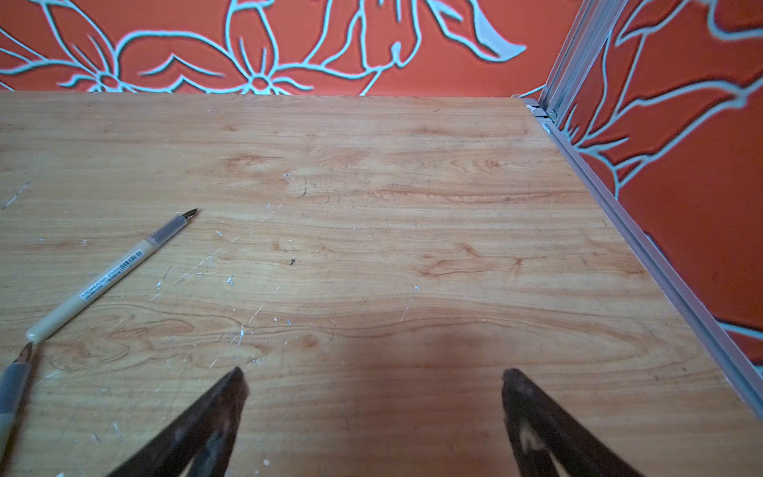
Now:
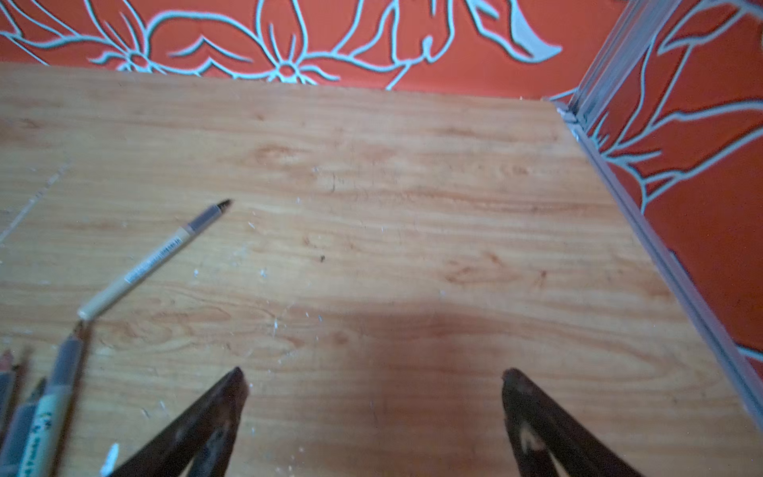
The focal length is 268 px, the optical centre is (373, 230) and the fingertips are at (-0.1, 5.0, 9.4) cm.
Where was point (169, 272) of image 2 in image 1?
[130, 286]
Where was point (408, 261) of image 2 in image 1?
[381, 258]
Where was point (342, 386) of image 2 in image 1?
[311, 390]
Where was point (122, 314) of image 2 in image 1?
[76, 333]
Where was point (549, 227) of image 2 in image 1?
[523, 216]
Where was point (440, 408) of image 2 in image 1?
[415, 406]
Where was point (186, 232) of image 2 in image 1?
[148, 244]
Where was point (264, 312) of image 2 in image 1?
[230, 320]
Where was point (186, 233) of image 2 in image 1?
[149, 246]
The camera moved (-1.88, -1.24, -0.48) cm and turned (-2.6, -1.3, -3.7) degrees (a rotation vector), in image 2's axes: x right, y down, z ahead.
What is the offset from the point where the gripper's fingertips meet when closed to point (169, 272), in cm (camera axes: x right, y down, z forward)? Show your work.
Same point in image 1: (130, 286)
Lens distortion: small
Without the rotation = (130, 286) rotated by (2.6, 1.3, 3.7) degrees = (140, 257)
Parallax in x = 140 - 169 = -29 px
Pixels from centre = 140 - 373 = -233 px
Depth = (focal length × move right - pixels from centre × move ahead) / parallax = (268 × (-1.88) - (-233) × (-0.48)) / (-29) = (-503.84 - 111.84) / (-29) = -615.68 / (-29) = 21.2 cm
Right of the camera ≈ -16.1 cm
Down from the camera ≈ 3.1 cm
From the fingertips = (right, down, depth) - fingertips = (-16.1, 3.1, 21.2) - (-0.1, 5.0, 9.4) = (-16.0, -1.9, 11.8) cm
Would closing now pinch that exact spot? no
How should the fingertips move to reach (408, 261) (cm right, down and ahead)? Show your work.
Same point in image 1: (381, 258)
Lens distortion: small
Without the rotation = (381, 258) rotated by (2.6, 1.3, 3.7) degrees = (386, 246)
Parallax in x = 386 - 408 = -22 px
Pixels from centre = 386 - 373 = 13 px
Depth = (focal length × move right - pixels from centre × move ahead) / parallax = (268 × (-1.88) - 13 × (-0.48)) / (-22) = (-503.84 - (-6.24)) / (-22) = -497.6 / (-22) = 22.6 cm
Right of the camera = (x - centre x) × depth / focal length = (408 - 373) × 22.6 / 268 = 3.0 cm
Down from the camera = (y - centre y) × depth / focal length = (261 - 230) × 22.6 / 268 = 2.6 cm
From the fingertips = (right, down, depth) - fingertips = (3.0, 2.6, 22.6) - (-0.1, 5.0, 9.4) = (3.1, -2.4, 13.2) cm
Would closing now pinch that exact spot? no
